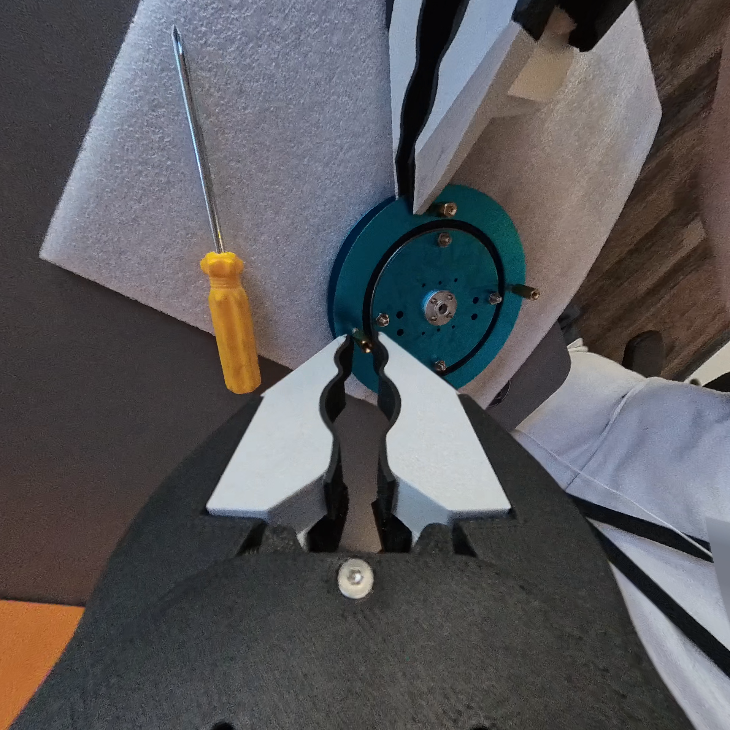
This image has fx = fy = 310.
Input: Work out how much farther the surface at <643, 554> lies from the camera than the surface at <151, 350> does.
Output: ~12.5 cm.
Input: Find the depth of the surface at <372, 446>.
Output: ~23.9 cm.
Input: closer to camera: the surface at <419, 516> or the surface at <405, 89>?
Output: The surface at <419, 516>.
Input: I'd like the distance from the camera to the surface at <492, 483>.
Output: ~6.9 cm.
